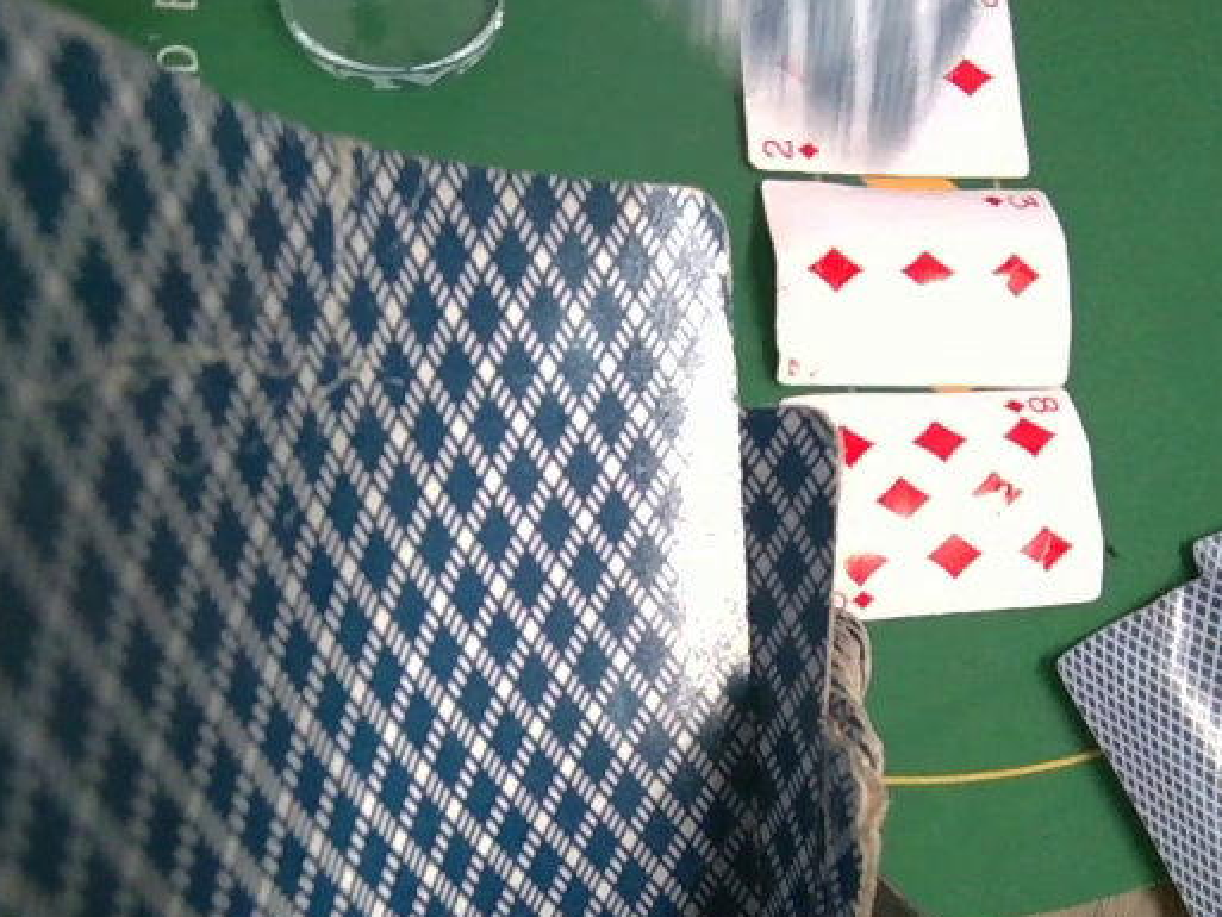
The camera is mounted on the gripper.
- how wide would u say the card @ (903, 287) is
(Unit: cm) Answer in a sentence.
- The card @ (903, 287) is roughly 5.6cm across.
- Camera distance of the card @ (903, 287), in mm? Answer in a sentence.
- Relative to the camera, the card @ (903, 287) sits at a depth of 249mm.
